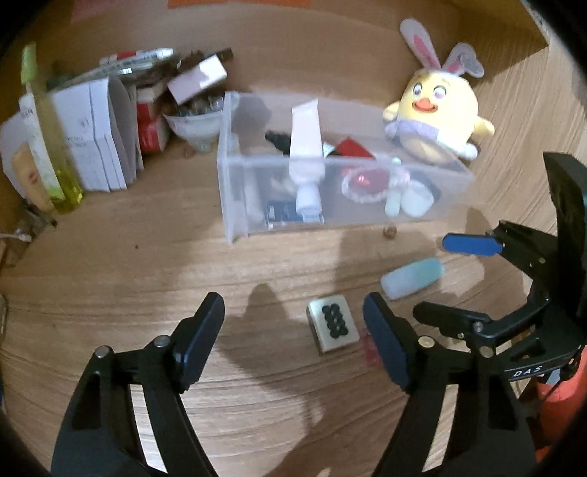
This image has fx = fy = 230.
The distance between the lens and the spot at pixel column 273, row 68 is 0.283 m.
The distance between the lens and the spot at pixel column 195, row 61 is 0.195 m.
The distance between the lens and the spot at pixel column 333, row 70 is 0.303 m.
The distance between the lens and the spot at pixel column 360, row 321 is 0.153 m.
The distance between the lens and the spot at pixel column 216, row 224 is 0.193 m.
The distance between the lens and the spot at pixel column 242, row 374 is 0.119 m.
